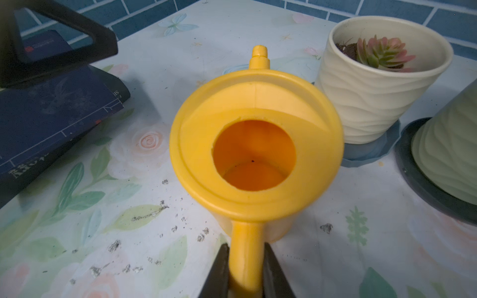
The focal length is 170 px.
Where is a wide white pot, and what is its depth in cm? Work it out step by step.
Pixel: (371, 95)
Endpoints: (332, 29), (410, 105)
Apparent span = √((410 − 332)² + (105 − 29)²) = 109 px
True span ≈ 10.4 cm
Depth = focal length × true span ÷ apparent span = 170 × 10.4 ÷ 109 = 16.2 cm
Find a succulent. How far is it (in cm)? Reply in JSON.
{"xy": [383, 54], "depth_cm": 16.8}
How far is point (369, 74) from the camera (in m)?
0.143
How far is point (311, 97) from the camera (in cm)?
9.7
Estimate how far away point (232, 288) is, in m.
0.067
